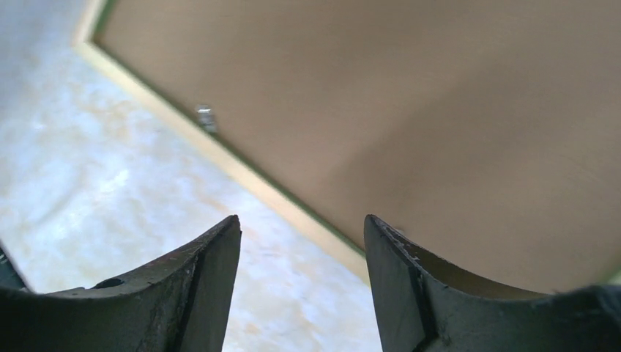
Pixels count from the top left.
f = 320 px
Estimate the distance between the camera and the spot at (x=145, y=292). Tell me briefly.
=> Close to 6.3 centimeters.
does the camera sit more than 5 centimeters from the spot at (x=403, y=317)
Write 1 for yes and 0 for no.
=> 1
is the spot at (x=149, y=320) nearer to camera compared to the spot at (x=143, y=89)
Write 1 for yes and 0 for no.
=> 1
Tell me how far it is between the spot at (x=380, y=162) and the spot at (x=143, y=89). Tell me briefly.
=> Around 20.0 centimeters.
